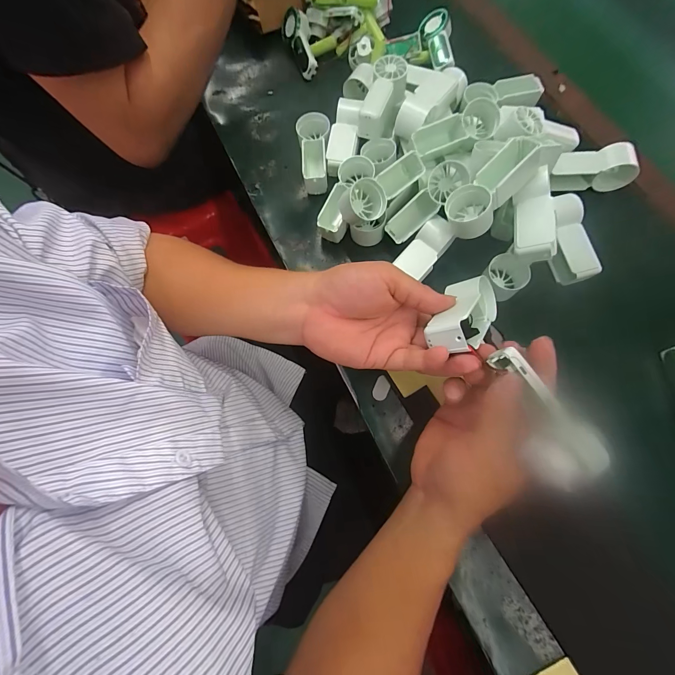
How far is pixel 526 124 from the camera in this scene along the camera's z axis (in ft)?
1.123

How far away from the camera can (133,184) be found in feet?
2.060

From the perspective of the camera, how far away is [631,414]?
0.334 m

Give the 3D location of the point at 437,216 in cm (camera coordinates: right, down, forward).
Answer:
(10.3, -12.5, 33.9)

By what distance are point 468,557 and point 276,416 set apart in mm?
227

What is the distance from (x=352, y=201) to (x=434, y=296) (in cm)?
15.1

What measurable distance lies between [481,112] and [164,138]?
1.182 ft

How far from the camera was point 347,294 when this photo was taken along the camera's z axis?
245 millimetres

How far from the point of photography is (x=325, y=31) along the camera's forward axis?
45.2 cm

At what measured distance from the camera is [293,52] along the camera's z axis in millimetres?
448

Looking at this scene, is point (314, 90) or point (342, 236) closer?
point (342, 236)

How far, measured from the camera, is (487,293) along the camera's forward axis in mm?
280

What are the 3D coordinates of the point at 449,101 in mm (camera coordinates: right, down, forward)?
(132, -278, 387)

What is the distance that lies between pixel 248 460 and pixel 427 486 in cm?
16.5

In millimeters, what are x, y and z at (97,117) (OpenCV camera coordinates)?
(-255, -233, 349)

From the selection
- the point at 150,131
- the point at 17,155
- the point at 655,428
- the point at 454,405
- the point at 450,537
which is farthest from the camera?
the point at 17,155

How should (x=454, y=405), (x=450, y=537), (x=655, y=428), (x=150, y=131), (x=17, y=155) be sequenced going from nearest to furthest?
(x=450, y=537) < (x=454, y=405) < (x=655, y=428) < (x=150, y=131) < (x=17, y=155)

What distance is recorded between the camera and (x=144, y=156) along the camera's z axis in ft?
1.307

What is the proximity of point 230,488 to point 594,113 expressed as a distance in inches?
24.73

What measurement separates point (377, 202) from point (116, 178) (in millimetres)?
542

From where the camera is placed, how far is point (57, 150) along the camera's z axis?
0.534 m

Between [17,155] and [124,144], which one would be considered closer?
[124,144]

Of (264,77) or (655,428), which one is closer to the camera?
(655,428)
